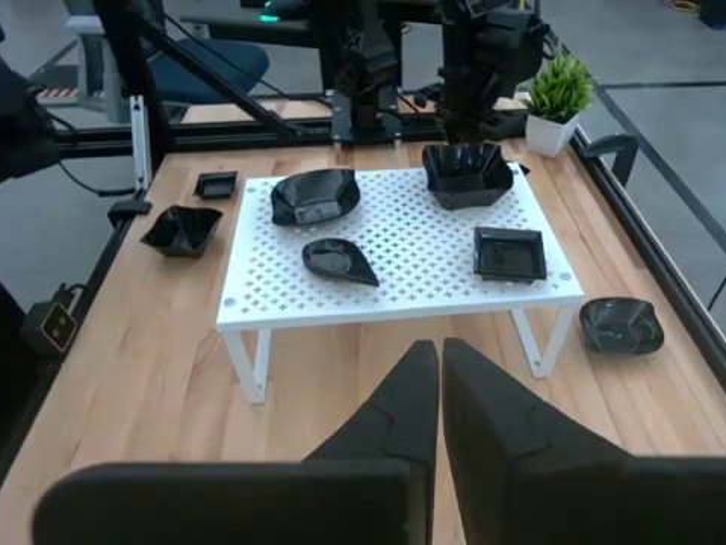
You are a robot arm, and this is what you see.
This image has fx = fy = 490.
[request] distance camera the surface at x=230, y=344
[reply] Looks like 43.2 centimeters.
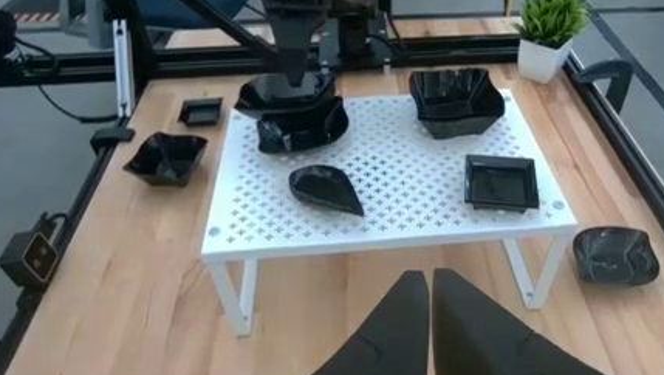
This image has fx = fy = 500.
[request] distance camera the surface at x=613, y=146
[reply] Looks like 67.9 centimeters.
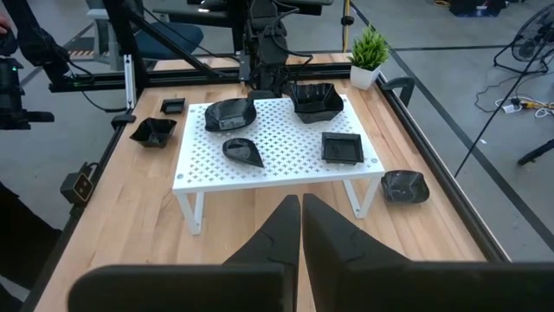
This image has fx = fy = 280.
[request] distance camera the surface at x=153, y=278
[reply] Looks like 3.4 centimeters.
